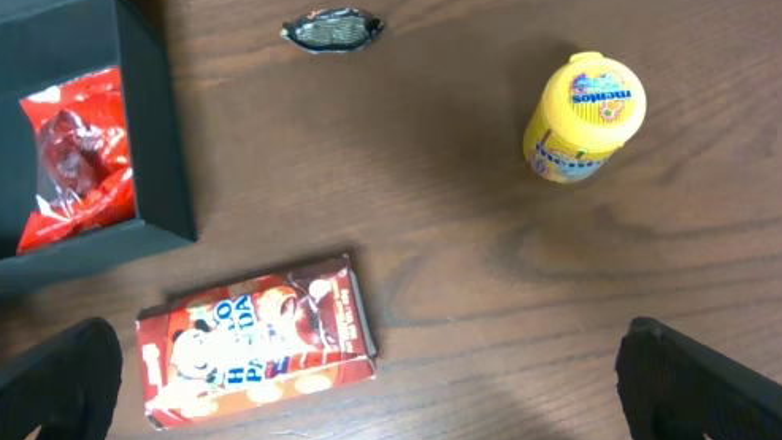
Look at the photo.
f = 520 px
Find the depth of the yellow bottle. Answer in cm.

The distance between the lens and the yellow bottle is 29.0 centimeters.

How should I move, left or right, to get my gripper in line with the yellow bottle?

With the gripper as reference, the yellow bottle sits to the right.

